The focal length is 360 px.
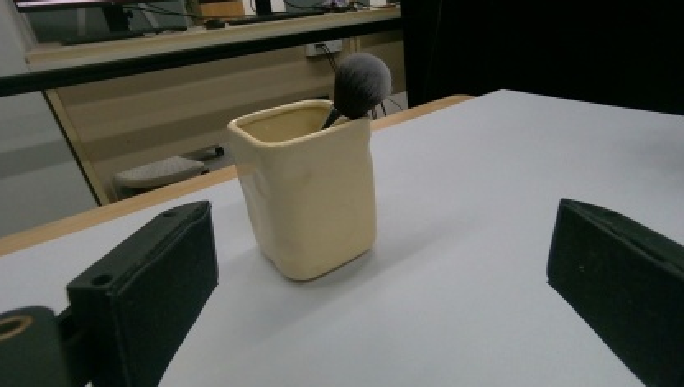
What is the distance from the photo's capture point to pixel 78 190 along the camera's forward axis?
1.219 meters

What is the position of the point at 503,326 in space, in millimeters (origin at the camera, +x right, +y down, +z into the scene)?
(96, 79, 211)

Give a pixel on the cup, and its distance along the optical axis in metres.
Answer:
(306, 188), 0.222 metres

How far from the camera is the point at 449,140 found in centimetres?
47.6

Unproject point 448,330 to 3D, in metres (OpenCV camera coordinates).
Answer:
(0.063, 0.081, 0.212)

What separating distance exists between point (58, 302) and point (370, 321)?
23.9cm

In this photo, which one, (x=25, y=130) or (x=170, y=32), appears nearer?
(x=25, y=130)

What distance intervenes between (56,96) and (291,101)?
83.4 cm

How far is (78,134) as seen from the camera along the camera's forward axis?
1.186 m

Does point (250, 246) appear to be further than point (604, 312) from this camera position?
Yes

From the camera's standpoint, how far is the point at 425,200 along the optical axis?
34.6 centimetres

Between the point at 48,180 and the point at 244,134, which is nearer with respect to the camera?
the point at 244,134

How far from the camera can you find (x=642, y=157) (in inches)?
14.97

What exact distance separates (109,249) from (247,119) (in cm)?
19.3

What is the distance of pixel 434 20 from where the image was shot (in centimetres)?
141.6

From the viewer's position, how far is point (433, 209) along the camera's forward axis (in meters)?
0.331

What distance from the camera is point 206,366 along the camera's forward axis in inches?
8.16

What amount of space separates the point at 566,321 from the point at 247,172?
0.216 m
